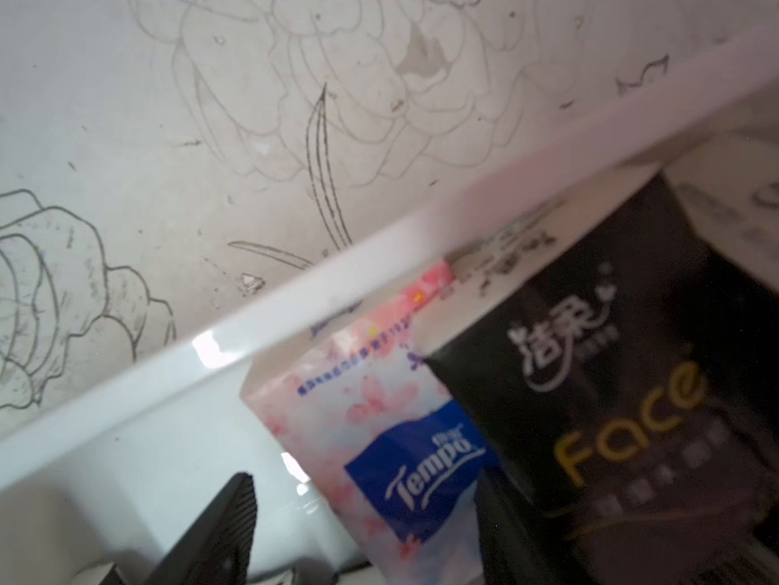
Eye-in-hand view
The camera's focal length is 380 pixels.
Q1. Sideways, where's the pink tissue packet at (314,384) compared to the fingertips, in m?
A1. 0.012 metres left.

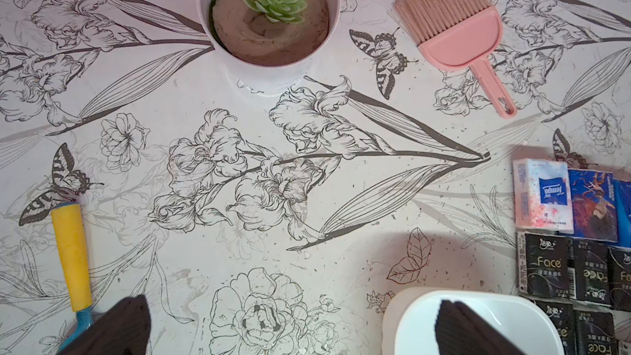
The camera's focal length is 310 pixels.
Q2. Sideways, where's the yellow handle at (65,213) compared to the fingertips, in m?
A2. 0.239 metres left.

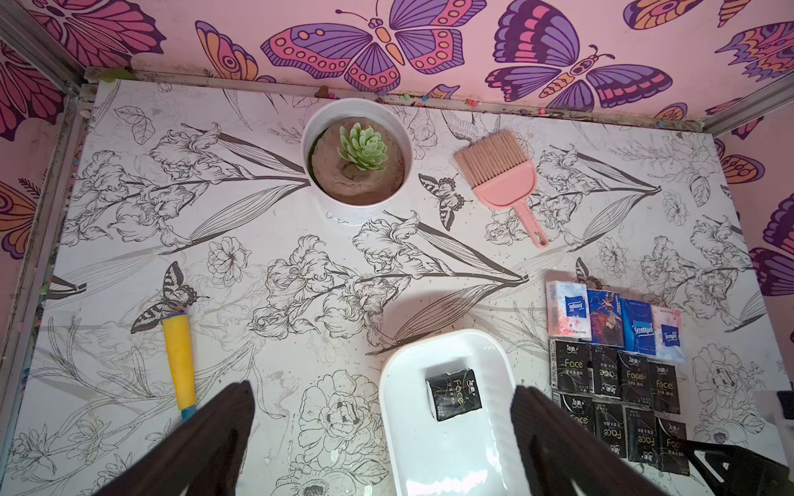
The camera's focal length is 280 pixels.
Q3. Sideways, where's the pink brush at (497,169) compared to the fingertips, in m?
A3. 0.185 metres right.

